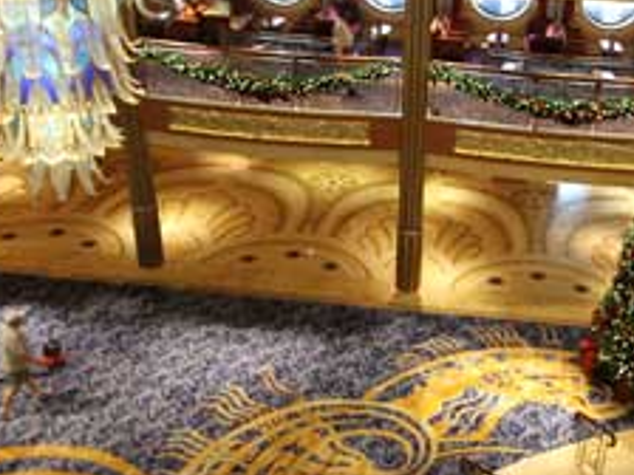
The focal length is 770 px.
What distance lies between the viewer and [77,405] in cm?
1093

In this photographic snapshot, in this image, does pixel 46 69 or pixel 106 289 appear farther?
pixel 106 289

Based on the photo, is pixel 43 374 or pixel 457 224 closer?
pixel 43 374

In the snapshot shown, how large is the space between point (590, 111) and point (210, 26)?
301 inches

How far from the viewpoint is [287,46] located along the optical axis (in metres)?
14.8

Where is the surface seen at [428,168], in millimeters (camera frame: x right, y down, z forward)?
(1859, -1127, 12323)

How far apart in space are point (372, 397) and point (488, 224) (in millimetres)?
5374

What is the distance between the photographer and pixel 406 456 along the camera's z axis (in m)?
9.74

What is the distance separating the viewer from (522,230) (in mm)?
14552

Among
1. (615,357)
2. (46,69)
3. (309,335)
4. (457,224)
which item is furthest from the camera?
(457,224)

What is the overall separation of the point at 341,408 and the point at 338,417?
16 cm

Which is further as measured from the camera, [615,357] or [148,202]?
[148,202]

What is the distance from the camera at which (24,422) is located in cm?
1073

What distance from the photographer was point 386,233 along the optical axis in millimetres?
14556

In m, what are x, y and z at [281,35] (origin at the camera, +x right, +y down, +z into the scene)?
(-0.60, -4.06, 15.65)

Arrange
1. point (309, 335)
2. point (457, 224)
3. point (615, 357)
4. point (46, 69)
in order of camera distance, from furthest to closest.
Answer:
point (457, 224)
point (309, 335)
point (615, 357)
point (46, 69)

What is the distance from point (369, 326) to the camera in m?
12.2

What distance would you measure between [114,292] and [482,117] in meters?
6.54

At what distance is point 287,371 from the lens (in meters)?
11.3

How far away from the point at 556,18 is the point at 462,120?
512 cm

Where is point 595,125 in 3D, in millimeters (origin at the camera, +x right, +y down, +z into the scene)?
(4337, -1732, 11337)

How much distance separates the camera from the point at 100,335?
40.2 ft

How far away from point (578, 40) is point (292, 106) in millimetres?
6500
